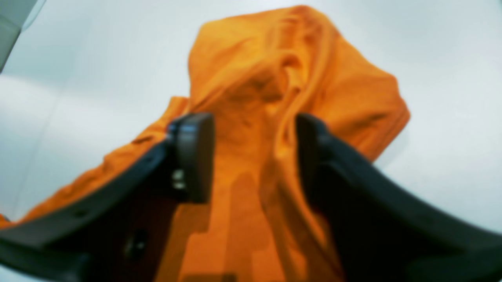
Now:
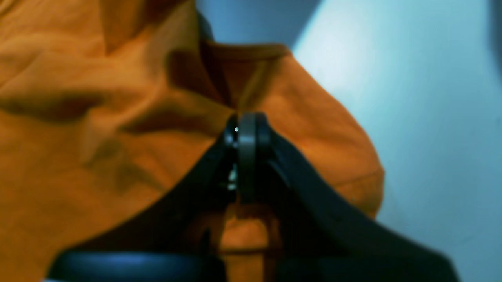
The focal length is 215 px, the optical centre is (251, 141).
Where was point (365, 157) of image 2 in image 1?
moved
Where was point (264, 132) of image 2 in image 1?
moved
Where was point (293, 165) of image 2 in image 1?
on the gripper
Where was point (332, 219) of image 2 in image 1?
on the gripper
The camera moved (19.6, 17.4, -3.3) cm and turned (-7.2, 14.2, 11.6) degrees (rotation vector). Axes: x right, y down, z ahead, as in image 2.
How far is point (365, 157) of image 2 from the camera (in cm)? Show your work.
In image 1: it moved, so can't triangulate
Estimated depth ≈ 11.1 cm
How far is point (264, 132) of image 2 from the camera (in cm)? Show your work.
In image 1: it moved, so can't triangulate
Estimated depth ≈ 9.1 cm
